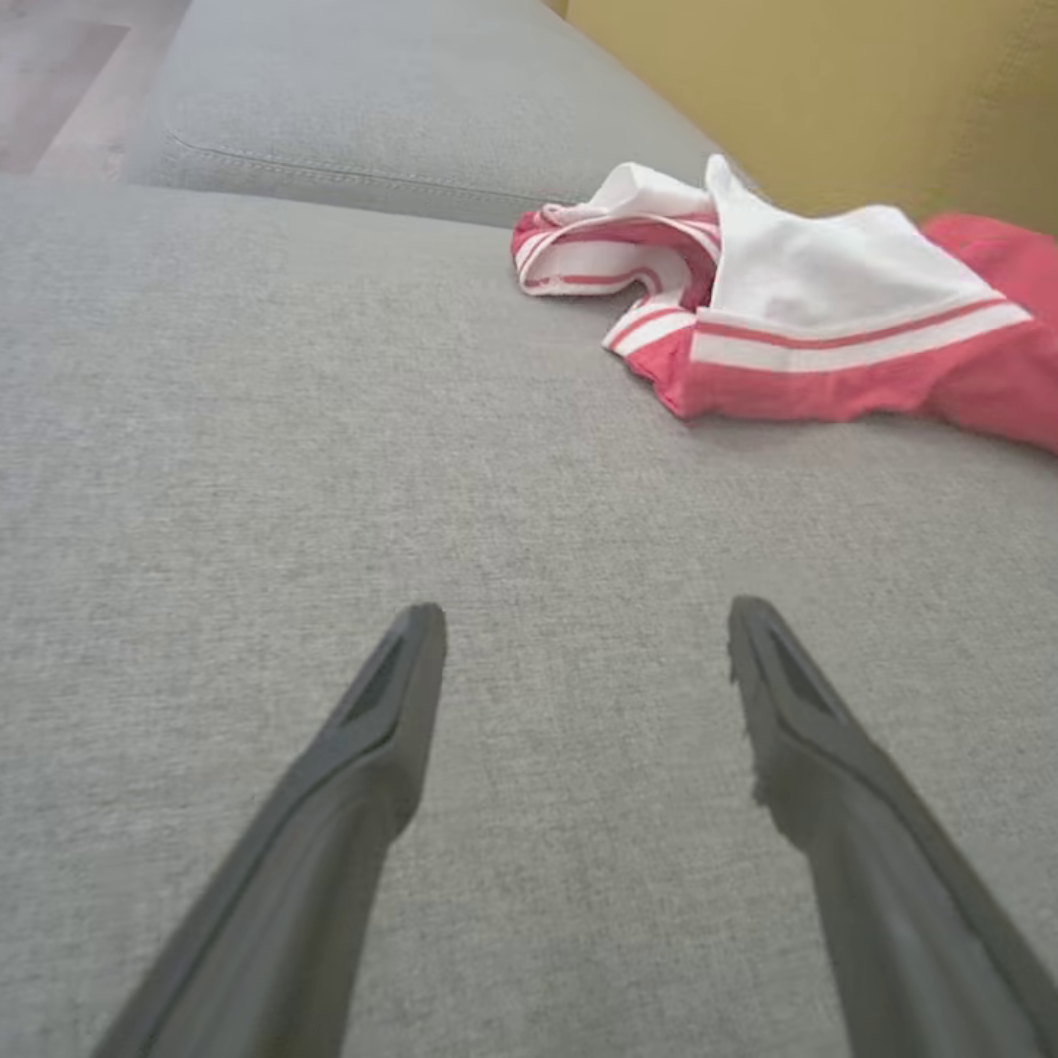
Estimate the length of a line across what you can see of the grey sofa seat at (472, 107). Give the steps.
True span ≈ 49.4 cm
Opposite edges: (162, 71), (700, 134)
Span in pixels = sqrt((700 - 162)^2 + (134 - 71)^2) = 542 px
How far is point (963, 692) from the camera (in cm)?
20.1
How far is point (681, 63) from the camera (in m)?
0.926
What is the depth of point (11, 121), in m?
1.190
